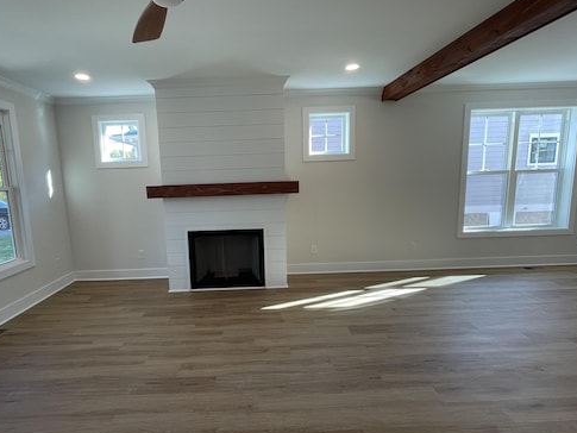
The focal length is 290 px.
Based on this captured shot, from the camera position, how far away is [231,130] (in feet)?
11.5

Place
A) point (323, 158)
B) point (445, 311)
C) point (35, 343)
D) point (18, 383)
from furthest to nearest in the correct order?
point (323, 158) → point (445, 311) → point (35, 343) → point (18, 383)

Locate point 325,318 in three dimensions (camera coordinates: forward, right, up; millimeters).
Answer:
(2918, 337, -1020)

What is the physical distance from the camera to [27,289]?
2.99 meters

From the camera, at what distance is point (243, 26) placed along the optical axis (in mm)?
2188

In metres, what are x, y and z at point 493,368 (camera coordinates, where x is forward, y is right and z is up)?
(2.25, 1.43, -1.09)

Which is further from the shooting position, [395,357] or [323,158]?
[323,158]

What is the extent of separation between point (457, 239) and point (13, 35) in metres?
5.54

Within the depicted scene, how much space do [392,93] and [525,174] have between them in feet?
7.96

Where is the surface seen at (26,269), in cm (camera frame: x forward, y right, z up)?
(299, -311, -63)

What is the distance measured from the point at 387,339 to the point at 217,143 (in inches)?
109

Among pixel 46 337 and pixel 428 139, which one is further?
pixel 428 139

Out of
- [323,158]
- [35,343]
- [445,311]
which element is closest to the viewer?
[35,343]

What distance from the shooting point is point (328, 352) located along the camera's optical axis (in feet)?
7.67

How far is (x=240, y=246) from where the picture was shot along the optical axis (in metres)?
3.98

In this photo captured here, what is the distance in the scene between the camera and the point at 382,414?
1.75 metres

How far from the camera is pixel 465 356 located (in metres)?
2.38

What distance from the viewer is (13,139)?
291cm

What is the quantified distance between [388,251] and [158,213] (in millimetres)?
3425

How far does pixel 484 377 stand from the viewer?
7.00 feet

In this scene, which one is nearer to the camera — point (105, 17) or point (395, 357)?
point (105, 17)

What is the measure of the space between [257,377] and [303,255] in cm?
242

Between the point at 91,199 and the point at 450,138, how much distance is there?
518 cm
